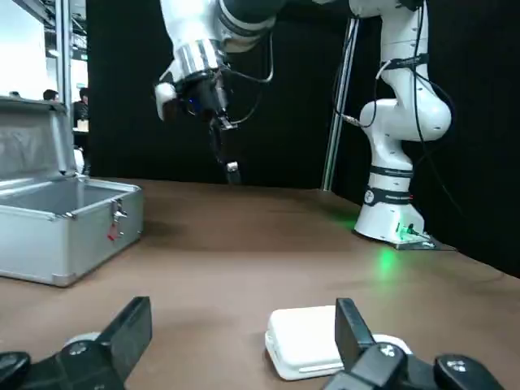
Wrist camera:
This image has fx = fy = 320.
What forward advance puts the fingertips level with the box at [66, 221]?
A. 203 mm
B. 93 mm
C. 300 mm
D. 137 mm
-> C. 300 mm
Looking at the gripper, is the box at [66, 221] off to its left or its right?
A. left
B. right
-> A. left
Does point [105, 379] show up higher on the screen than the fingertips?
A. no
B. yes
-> A. no
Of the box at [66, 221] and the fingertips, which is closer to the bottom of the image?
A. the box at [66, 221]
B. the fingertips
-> B. the fingertips
